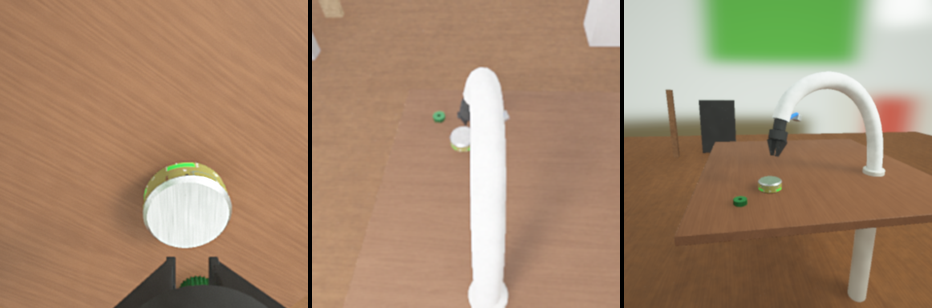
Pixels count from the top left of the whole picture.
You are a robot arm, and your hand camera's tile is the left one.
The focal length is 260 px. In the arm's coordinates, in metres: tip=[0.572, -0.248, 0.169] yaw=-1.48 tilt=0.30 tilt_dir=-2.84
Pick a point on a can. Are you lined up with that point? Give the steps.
Can: at (185, 205)
Where the gripper would land: (180, 191)
Gap right in the picture ≈ 0.006 m
Gap up in the picture ≈ -0.015 m
Picture right, in the arm's axes = (cos(yaw), sin(yaw)) = (cos(-1.48), sin(-1.48)) = (0.091, -0.996)
Picture up, in the arm's axes = (-sin(yaw), cos(yaw)) = (0.996, 0.091)
Move = gap right × picture right + gap up × picture up = 0.006 × (0.091, -0.996) + (-0.015) × (0.996, 0.091) = (-0.014, -0.007) m
New position = tip + move = (0.572, -0.248) + (-0.014, -0.007) = (0.558, -0.255) m
Distance to move = √((-0.014)² + (-0.007)²) = 0.016 m
Lined up (within 0.02 m)? 0.016 < 0.02, so yes
